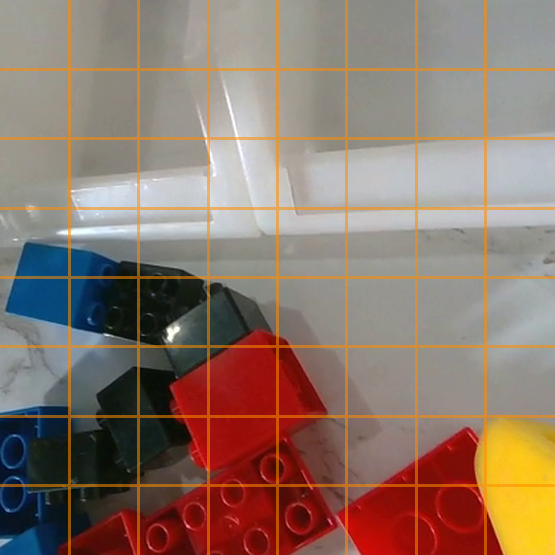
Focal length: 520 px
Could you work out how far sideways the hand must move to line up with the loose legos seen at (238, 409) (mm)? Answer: Right 5 mm
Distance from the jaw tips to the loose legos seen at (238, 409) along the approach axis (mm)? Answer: Approx. 61 mm
